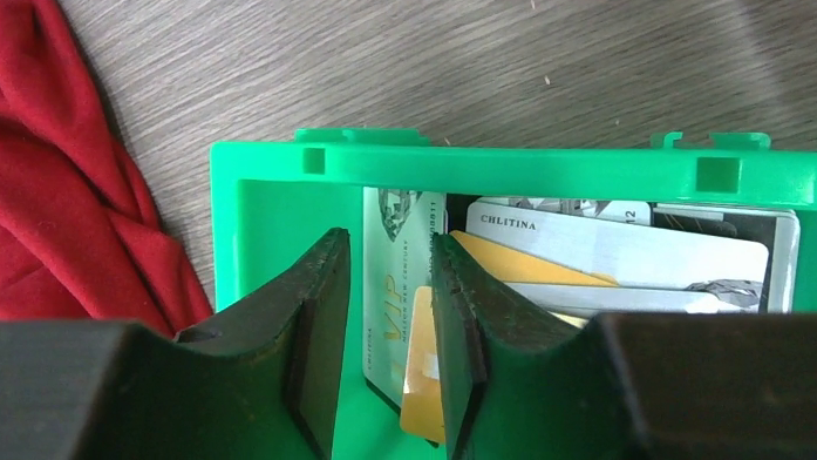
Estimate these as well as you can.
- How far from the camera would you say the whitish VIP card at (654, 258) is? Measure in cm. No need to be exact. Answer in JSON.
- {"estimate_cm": 15}
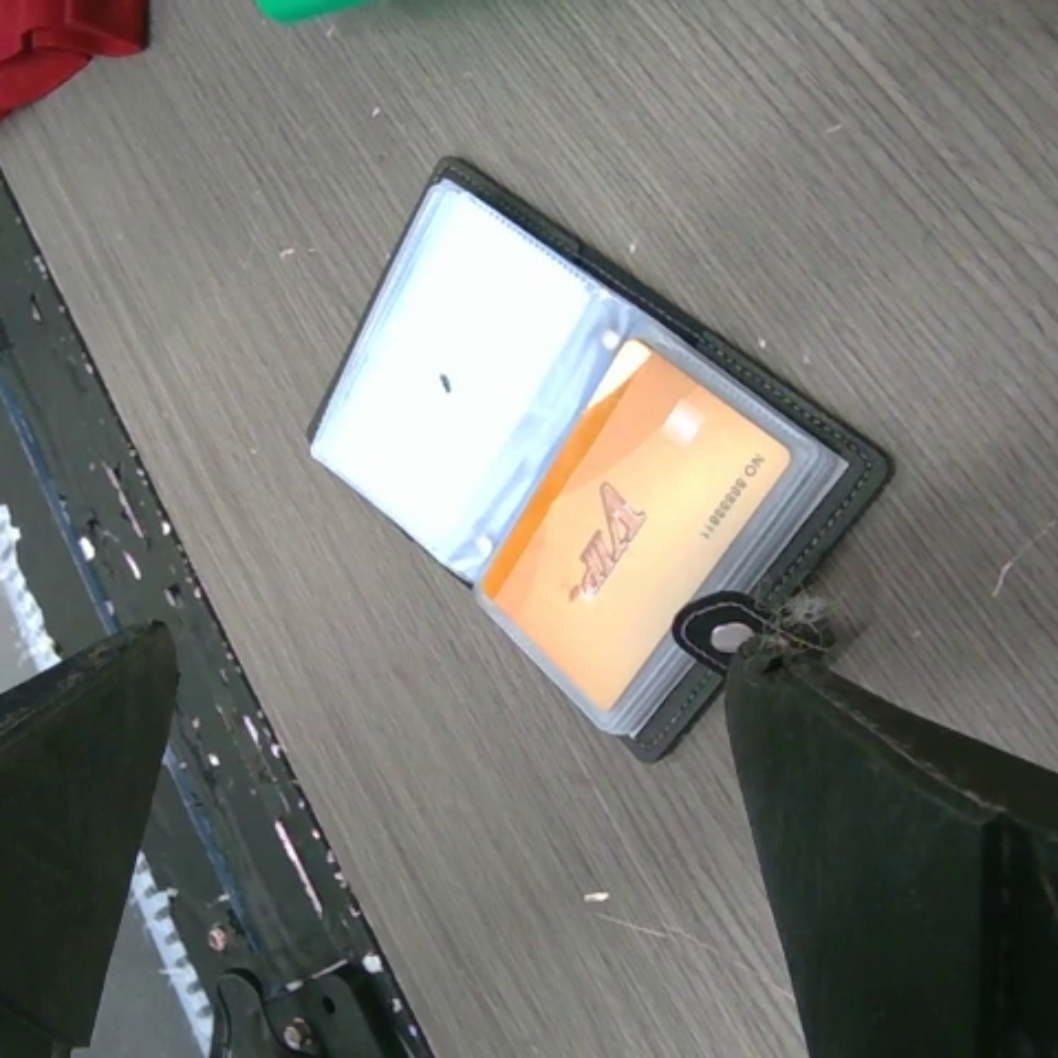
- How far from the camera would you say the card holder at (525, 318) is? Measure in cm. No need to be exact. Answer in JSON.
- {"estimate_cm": 26}
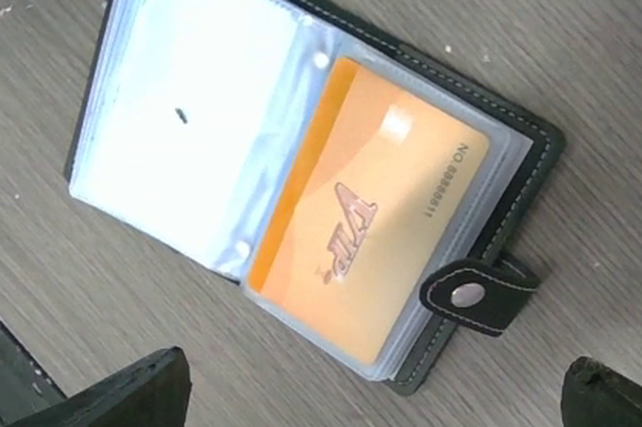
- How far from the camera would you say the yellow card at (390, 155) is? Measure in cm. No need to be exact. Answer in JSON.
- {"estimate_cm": 20}
